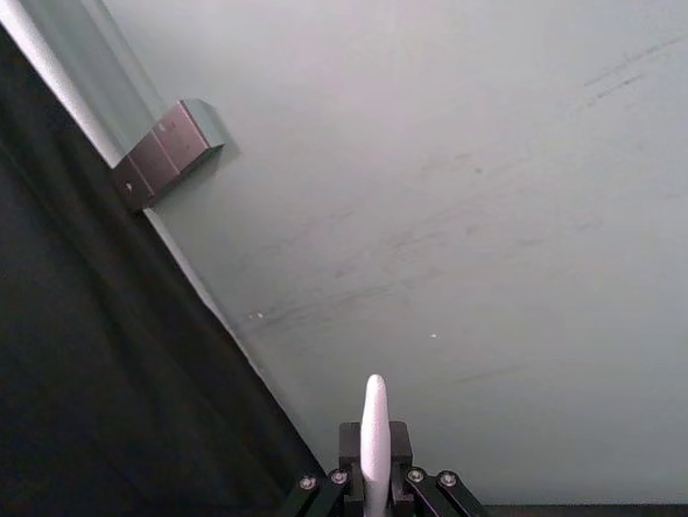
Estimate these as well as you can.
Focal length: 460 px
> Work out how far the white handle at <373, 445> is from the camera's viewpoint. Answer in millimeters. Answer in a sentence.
It's 143 millimetres away.
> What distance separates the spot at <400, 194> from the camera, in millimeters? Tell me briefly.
650 millimetres or so.
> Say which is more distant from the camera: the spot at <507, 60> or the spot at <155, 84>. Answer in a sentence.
The spot at <155, 84> lies farther out.
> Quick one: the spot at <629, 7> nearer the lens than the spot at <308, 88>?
yes
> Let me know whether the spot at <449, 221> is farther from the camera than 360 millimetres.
yes
